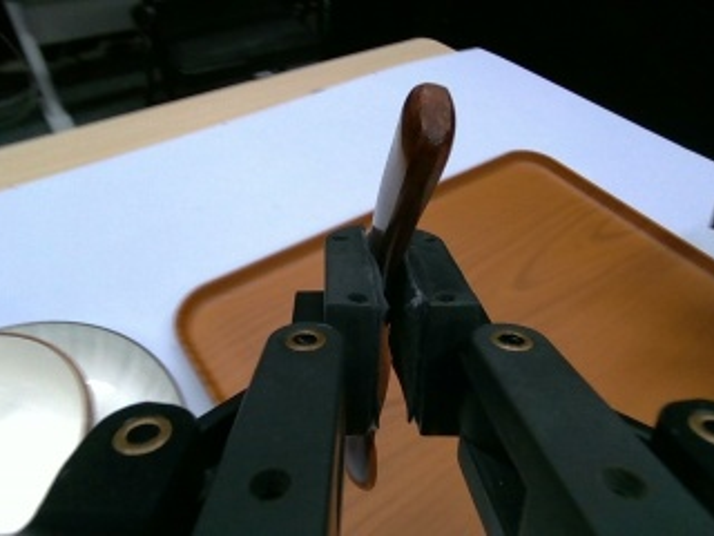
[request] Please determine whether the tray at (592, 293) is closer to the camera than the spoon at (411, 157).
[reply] no
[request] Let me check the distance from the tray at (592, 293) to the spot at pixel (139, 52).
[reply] 204.9 cm
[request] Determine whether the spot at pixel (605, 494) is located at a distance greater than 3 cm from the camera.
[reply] yes
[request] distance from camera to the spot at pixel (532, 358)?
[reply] 7.1 cm
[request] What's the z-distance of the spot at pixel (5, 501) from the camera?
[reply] 22.5 cm
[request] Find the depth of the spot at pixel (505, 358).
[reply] 7.1 cm
